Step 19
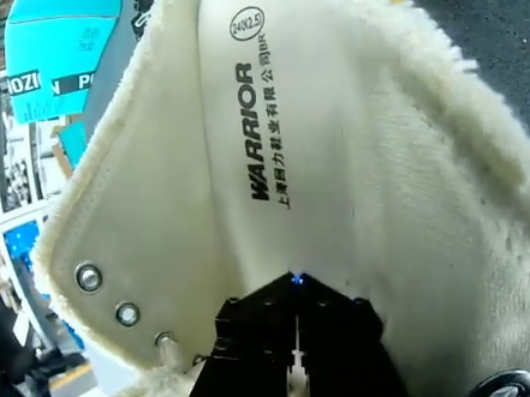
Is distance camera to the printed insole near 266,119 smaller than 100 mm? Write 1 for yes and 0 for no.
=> 1
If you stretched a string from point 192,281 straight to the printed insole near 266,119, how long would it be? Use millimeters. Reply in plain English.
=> 77 mm
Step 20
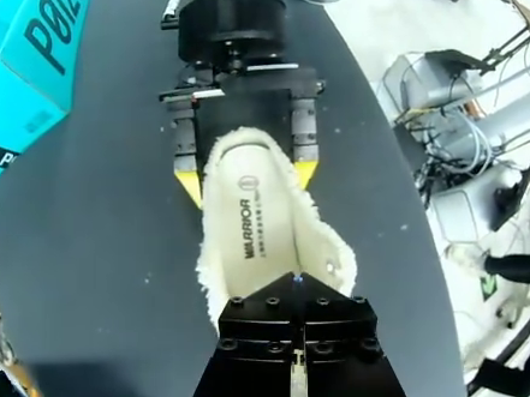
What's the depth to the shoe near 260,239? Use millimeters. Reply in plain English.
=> Roughly 216 mm from the viewpoint.
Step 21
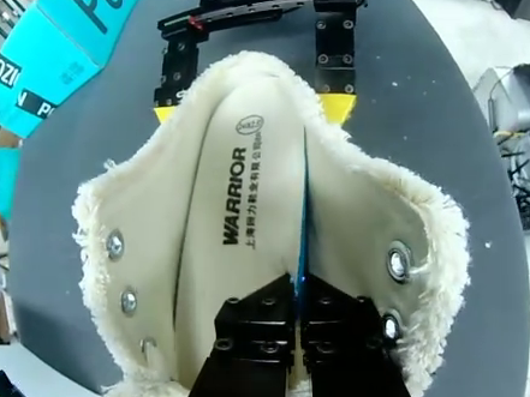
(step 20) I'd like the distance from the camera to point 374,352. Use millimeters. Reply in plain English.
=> Roughly 60 mm.
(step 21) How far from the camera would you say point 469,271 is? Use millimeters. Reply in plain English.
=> I'd say 114 mm.
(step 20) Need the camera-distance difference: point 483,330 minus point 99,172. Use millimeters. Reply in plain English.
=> 688 mm.
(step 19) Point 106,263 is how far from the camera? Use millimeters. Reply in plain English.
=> I'd say 74 mm.
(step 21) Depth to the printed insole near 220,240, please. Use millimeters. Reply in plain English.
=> 118 mm from the camera.
